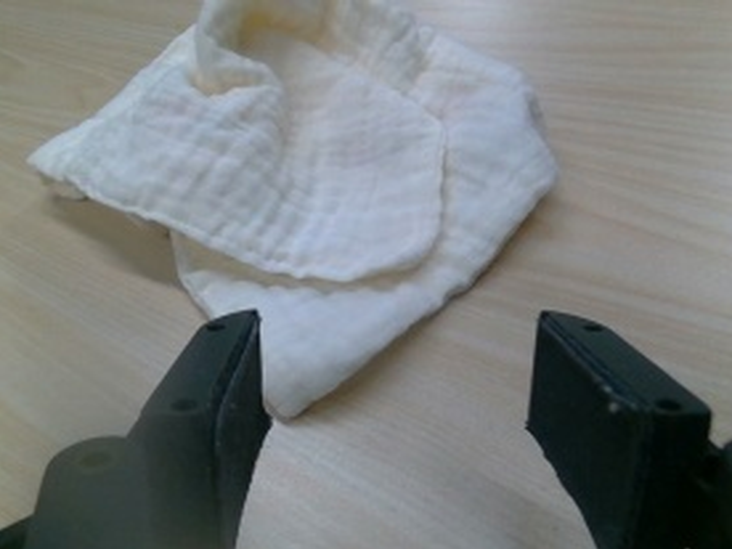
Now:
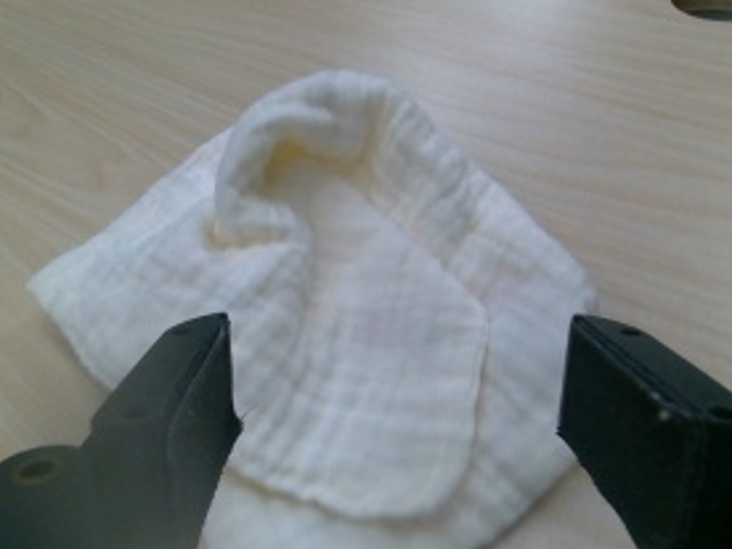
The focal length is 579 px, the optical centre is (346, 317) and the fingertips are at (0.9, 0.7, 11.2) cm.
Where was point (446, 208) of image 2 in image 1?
[400, 49]
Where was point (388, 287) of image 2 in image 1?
[355, 116]
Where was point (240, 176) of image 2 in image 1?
[216, 27]
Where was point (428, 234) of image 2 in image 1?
[386, 73]
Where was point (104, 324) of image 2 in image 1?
[105, 160]
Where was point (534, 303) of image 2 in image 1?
[482, 103]
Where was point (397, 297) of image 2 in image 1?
[364, 122]
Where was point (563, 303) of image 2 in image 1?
[505, 96]
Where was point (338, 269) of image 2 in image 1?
[309, 115]
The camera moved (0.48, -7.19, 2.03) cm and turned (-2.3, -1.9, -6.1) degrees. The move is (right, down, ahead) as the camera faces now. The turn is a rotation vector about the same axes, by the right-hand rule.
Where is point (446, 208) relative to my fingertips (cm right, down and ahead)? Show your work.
Same point in image 1: (400, 49)
Lens distortion: small
Without the rotation = (400, 49) rotated by (2.3, 1.9, 6.1) degrees = (451, 28)
Parallax in y = 28 - 208 = -180 px
Pixels from centre = 28 - 317 = -289 px
Depth = (focal length * move down - pixels from centre * move ahead) / parallax = (579 * (-7.19) - (-289) * 2.03) / (-180) = (-4163.01 - (-586.67)) / (-180) = -3576.34 / (-180) = 19.9 cm
Right of the camera = (x - centre x) * depth / focal length = (446 - 346) * 19.9 / 579 = 3.4 cm
Down from the camera = (y - centre y) * depth / focal length = (208 - 317) * 19.9 / 579 = -3.7 cm
From the fingertips = (right, down, depth) - fingertips = (3.4, -3.7, 19.9) - (0.9, 0.7, 11.2) = (2.5, -4.4, 8.7) cm
Between the fingers? no
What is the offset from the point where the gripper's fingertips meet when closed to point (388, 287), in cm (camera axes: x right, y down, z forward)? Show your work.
Same point in image 1: (355, 116)
Lens distortion: small
Without the rotation = (355, 116) rotated by (2.3, 1.9, 6.1) degrees = (397, 92)
Parallax in y = 92 - 287 = -195 px
Pixels from centre = 92 - 317 = -225 px
Depth = (focal length * move down - pixels from centre * move ahead) / parallax = (579 * (-7.19) - (-225) * 2.03) / (-195) = (-4163.01 - (-456.75)) / (-195) = -3706.26 / (-195) = 19.0 cm
Right of the camera = (x - centre x) * depth / focal length = (388 - 346) * 19.0 / 579 = 1.4 cm
Down from the camera = (y - centre y) * depth / focal length = (287 - 317) * 19.0 / 579 = -1.0 cm
From the fingertips = (right, down, depth) - fingertips = (1.4, -1.0, 19.0) - (0.9, 0.7, 11.2) = (0.5, -1.7, 7.8) cm
Between the fingers? no
